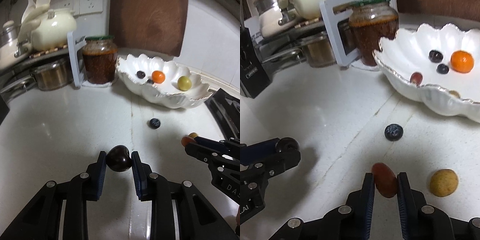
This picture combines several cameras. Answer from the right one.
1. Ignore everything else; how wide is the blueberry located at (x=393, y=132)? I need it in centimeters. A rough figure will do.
2
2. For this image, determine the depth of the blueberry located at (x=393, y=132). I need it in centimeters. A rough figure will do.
19
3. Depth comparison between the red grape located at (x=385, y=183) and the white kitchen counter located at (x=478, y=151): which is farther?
white kitchen counter
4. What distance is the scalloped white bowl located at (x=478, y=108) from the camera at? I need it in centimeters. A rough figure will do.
14
